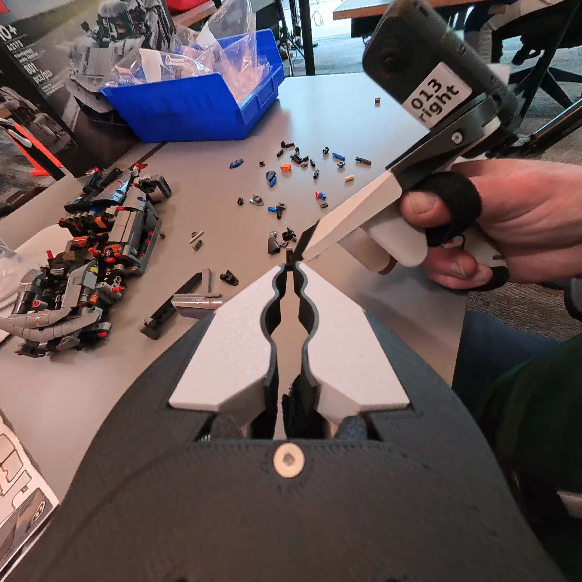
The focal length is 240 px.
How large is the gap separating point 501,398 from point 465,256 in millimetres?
106

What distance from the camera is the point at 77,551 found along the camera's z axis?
0.039 meters

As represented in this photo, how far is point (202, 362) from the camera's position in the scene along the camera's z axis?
0.075 meters

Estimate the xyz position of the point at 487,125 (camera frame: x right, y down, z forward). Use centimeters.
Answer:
(11.7, -9.8, 14.5)

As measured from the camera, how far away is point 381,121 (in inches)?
15.83

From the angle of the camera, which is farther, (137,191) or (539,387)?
(137,191)

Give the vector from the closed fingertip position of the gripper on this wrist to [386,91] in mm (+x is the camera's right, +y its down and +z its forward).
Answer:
(75, -141, 39)

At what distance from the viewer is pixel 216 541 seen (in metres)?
0.040

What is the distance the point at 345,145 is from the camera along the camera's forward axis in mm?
383

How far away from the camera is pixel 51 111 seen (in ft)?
1.365

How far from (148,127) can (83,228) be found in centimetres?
31.1

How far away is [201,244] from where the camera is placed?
317mm

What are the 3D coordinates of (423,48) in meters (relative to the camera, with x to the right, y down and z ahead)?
(0.087, -0.158, 0.159)

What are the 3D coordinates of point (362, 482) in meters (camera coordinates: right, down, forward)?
(0.014, 0.036, 0.046)

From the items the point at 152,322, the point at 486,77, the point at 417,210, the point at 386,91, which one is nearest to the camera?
the point at 417,210

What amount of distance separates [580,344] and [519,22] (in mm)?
1984

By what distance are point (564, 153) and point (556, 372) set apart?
1.871 m

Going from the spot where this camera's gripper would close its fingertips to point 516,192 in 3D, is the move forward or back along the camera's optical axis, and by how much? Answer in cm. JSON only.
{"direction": "back", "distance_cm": 1.9}

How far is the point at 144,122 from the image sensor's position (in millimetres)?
493

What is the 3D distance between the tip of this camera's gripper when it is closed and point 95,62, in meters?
0.624

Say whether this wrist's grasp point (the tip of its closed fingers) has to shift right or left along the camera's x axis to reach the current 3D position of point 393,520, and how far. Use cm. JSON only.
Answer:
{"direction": "right", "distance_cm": 1.7}

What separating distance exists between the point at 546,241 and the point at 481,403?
0.418 ft

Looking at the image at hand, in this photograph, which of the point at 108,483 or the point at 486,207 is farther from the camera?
the point at 486,207

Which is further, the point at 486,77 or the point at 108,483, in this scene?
the point at 486,77

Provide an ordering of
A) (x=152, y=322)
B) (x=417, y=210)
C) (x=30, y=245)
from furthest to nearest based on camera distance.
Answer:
(x=30, y=245), (x=152, y=322), (x=417, y=210)

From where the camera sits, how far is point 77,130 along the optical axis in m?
0.450

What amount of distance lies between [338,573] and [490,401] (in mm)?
209
